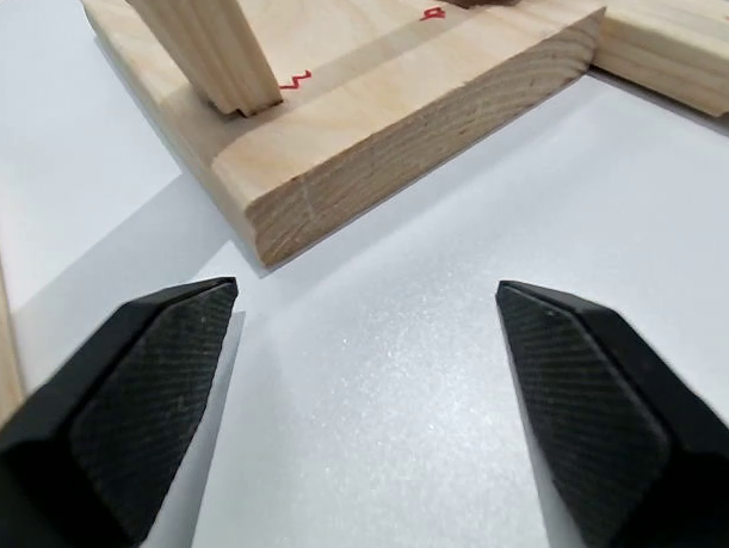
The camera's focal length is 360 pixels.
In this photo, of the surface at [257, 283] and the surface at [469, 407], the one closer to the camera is the surface at [469, 407].
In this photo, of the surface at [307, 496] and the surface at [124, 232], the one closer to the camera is the surface at [307, 496].
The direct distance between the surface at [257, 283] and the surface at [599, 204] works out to 118 mm.
